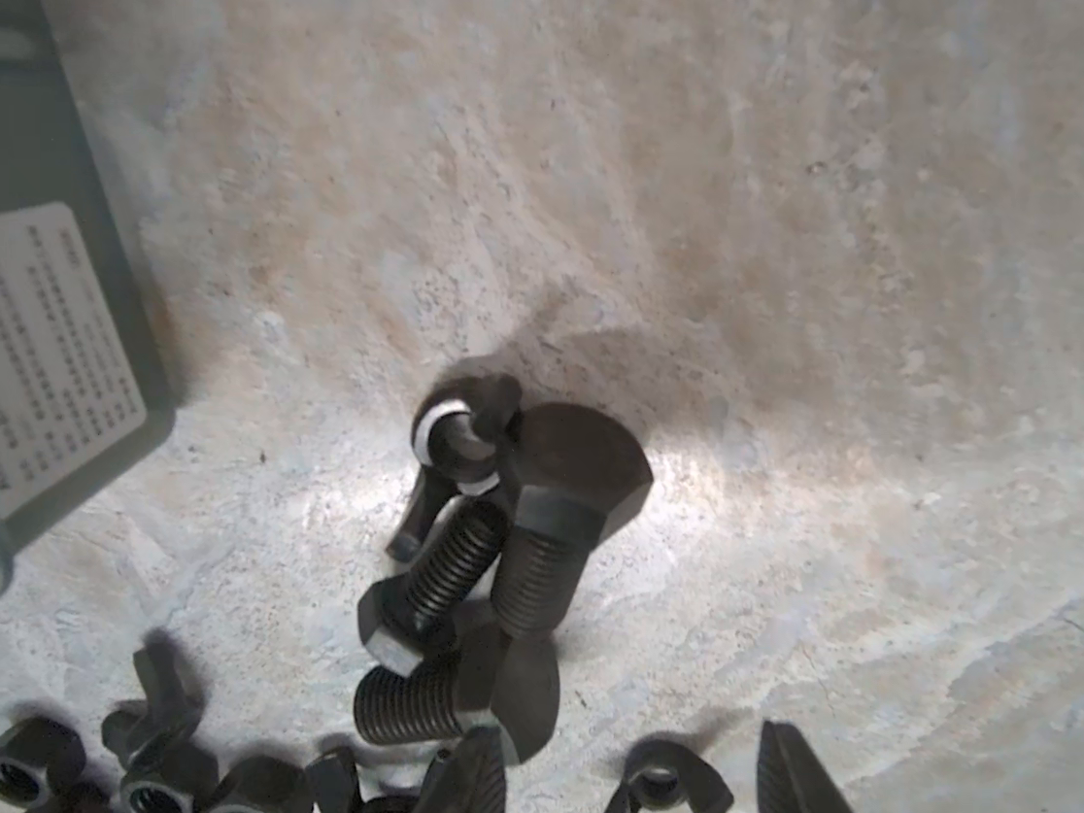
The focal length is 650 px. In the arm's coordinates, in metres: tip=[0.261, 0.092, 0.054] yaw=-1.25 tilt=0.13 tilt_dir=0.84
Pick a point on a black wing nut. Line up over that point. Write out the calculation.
Black wing nut: at (659, 793)
Going straight down, the gripper lands at: (654, 560)
Gap right in the picture ≈ 0.001 m
Gap up in the picture ≈ -0.059 m
Picture right, in the arm's axes = (cos(yaw), sin(yaw)) = (cos(-1.25), sin(-1.25)) = (0.315, -0.949)
Picture up, in the arm's axes = (-sin(yaw), cos(yaw)) = (0.949, 0.315)
Move = gap right × picture right + gap up × picture up = 0.001 × (0.315, -0.949) + (-0.059) × (0.949, 0.315) = (-0.056, -0.020) m
New position = tip + move = (0.261, 0.092) + (-0.056, -0.020) = (0.205, 0.072) m
Length of the move = √((-0.056)² + (-0.020)²) = 0.059 m
Already lined up (within 0.02 m)? 0.059 ≥ 0.02, so no
